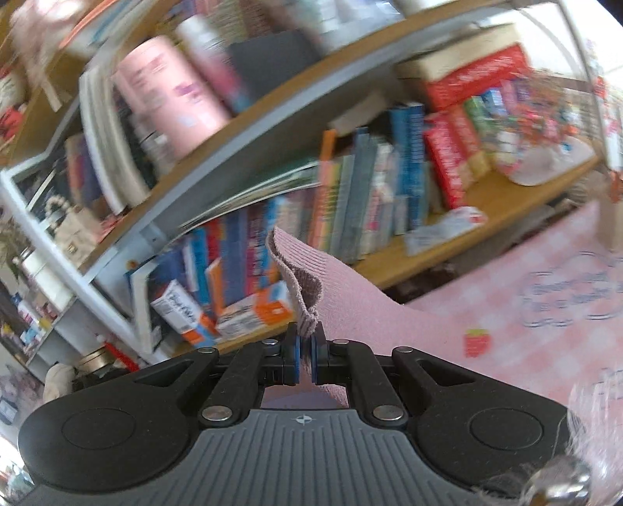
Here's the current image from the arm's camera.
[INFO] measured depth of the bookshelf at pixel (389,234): 0.443m.
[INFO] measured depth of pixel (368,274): 0.433m.
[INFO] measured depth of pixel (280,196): 0.427m.
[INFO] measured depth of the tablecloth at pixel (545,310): 0.236m.
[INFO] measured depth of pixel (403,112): 0.350m.
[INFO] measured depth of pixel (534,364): 0.207m.
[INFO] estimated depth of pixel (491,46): 0.266m.
